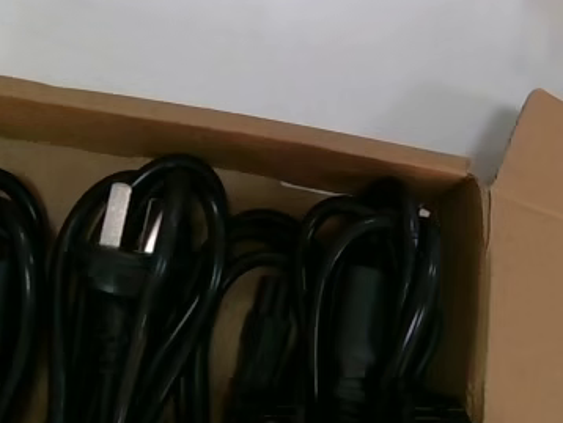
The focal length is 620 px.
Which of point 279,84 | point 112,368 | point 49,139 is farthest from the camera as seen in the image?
point 279,84

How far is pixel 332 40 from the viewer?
0.26 meters

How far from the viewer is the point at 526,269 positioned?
21.0 centimetres

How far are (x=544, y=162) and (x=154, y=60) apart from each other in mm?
156

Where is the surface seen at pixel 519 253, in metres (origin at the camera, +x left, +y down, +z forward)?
(-0.082, 0.015, 0.209)

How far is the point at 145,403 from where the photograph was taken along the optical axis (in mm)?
199

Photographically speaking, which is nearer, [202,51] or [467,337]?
[467,337]

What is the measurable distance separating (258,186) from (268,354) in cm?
6.3

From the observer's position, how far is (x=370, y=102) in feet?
0.85

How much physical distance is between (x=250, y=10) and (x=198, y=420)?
160 mm

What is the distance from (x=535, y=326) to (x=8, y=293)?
17.3cm

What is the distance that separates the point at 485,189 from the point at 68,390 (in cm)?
14.6

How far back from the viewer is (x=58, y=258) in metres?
0.20

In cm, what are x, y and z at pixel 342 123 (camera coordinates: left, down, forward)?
(-2.5, -3.7, 25.5)

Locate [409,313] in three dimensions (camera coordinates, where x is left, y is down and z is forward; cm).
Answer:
(-3.8, 3.0, 18.5)

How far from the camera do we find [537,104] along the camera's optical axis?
22.5 cm

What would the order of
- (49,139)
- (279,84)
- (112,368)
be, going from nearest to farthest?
(112,368), (49,139), (279,84)

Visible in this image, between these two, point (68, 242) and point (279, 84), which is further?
point (279, 84)

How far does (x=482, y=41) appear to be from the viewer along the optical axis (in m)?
0.27

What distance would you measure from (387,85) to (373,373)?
12.9 centimetres

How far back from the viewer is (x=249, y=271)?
0.757 ft

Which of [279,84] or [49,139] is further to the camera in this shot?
[279,84]

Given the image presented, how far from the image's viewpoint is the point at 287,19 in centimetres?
25.7
